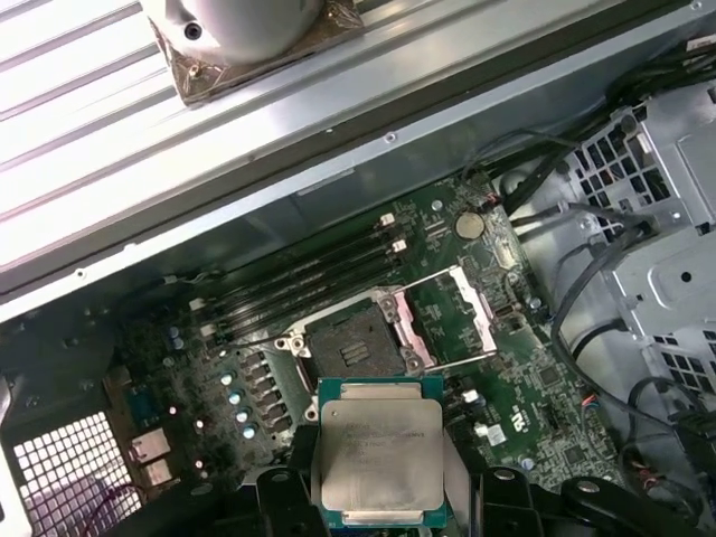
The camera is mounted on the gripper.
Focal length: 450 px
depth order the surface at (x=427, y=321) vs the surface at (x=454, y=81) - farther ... surface at (x=427, y=321)
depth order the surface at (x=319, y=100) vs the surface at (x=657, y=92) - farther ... surface at (x=319, y=100)
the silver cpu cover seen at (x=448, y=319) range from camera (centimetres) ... 32.3
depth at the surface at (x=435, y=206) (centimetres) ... 32.8
